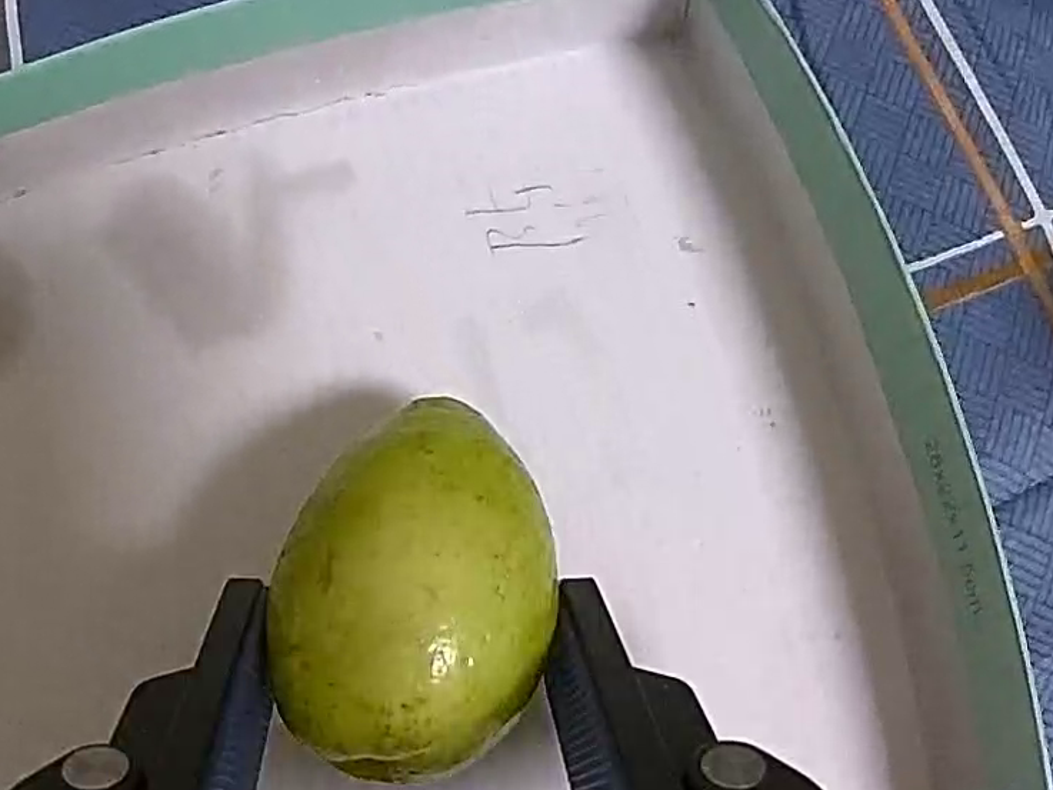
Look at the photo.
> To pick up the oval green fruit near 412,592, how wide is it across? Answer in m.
~0.036 metres
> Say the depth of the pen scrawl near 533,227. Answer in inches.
~6.1 inches
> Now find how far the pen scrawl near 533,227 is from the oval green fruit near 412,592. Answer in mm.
~81 millimetres
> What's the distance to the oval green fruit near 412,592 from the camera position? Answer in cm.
~9.6 centimetres
